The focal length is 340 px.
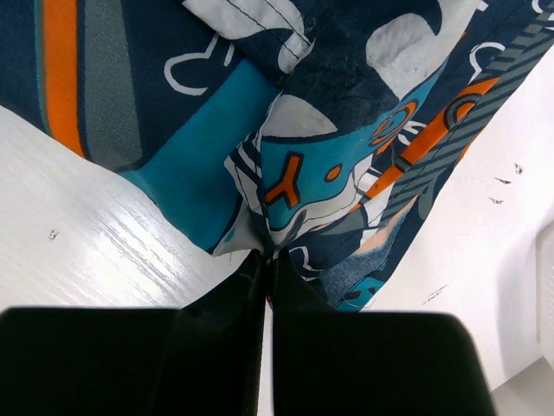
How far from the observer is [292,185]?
0.355ft

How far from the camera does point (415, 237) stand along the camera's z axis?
0.20 m

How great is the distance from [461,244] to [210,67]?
7.56 inches

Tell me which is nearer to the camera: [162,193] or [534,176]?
[162,193]

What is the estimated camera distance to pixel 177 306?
166 mm

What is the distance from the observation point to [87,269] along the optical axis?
0.14 meters

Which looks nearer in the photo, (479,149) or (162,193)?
(162,193)

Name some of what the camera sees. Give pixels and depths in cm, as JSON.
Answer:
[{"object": "shorts", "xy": [286, 130], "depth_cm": 10.1}]

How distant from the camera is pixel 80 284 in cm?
14.3

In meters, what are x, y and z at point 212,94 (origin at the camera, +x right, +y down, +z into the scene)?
(-0.023, -0.035, 0.107)

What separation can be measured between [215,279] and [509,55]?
166mm

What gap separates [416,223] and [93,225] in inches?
6.21

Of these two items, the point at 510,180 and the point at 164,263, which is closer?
the point at 164,263

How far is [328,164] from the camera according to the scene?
0.350ft

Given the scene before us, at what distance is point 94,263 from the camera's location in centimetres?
14.1

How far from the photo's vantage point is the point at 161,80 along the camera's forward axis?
0.329 feet

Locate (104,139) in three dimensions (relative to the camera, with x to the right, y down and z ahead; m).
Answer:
(-0.054, -0.020, 0.102)

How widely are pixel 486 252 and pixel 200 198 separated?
0.677ft
